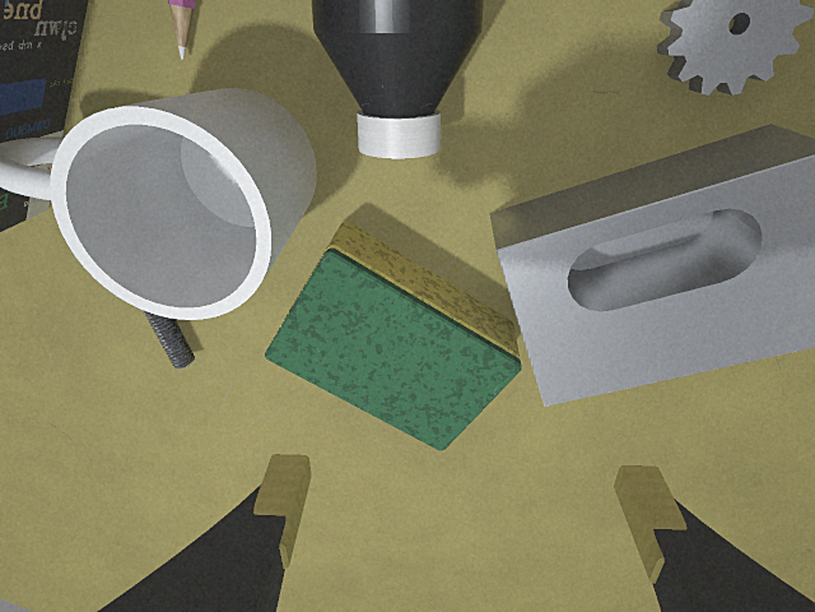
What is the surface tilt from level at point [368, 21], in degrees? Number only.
12
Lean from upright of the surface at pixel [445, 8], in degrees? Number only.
54
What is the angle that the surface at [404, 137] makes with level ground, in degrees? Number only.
12
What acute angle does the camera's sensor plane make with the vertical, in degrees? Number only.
60
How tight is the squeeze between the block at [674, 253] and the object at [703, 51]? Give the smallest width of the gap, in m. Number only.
0.02
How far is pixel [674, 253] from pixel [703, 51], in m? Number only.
0.08
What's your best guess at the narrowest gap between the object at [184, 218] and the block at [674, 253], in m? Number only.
0.08
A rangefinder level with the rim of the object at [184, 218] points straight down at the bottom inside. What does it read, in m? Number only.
0.07
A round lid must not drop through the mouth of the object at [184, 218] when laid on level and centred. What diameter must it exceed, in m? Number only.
0.06
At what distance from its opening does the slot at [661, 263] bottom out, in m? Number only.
0.04
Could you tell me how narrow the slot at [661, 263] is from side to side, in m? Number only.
0.03
